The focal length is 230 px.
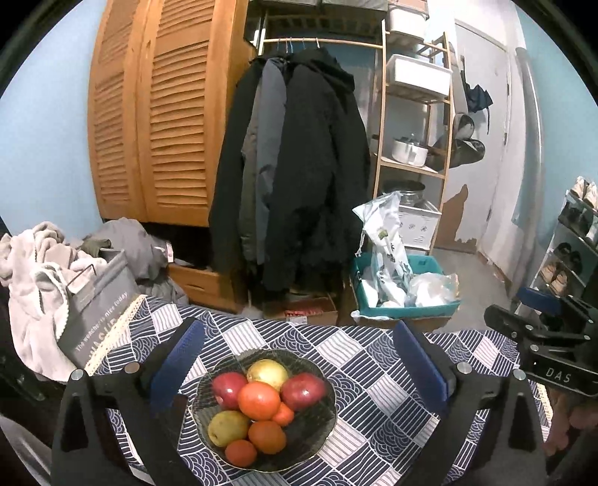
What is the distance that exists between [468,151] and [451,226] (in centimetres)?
109.4

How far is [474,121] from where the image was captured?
2.233 feet

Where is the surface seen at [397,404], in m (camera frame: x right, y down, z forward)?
(0.192, 0.293, 0.339)

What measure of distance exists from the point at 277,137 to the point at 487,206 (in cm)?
186.9

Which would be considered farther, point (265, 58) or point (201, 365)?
point (265, 58)

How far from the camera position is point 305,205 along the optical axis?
58.4 centimetres

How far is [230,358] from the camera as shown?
1.295 feet

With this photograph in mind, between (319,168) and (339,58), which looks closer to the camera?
(319,168)

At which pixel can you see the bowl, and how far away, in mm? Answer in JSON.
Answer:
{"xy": [318, 445], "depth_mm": 276}

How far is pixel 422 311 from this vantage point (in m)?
0.599

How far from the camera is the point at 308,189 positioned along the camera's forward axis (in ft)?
1.902

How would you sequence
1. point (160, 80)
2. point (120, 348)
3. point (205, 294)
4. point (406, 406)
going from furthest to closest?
point (205, 294) > point (160, 80) > point (120, 348) > point (406, 406)

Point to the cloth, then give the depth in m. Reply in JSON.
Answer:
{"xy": [373, 378], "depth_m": 0.384}

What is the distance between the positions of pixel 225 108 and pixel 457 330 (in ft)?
4.586

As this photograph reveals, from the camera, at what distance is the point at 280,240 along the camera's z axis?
2.041 ft

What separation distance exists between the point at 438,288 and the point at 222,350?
0.655m

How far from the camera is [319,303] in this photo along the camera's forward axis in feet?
2.975

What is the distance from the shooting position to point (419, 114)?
846 mm

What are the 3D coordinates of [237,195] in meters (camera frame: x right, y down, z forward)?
(-0.171, -0.162, 0.626)
